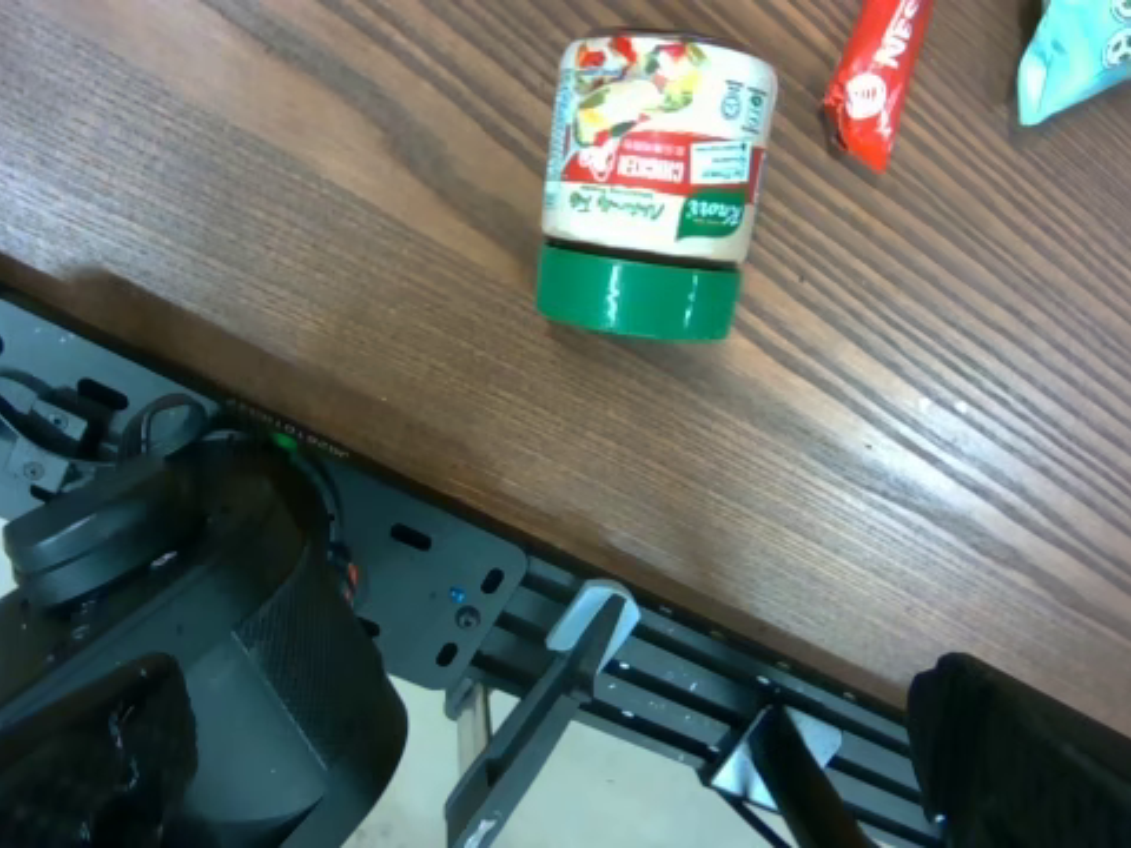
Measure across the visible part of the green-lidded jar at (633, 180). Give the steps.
True span: about 6.5 cm
Edge pixels: (546, 168), (756, 198)
Span in the image = sqrt((756 - 546)^2 + (198 - 168)^2) = 212 px
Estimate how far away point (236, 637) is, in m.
0.134
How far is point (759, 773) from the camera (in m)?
0.325
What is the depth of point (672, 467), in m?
0.314
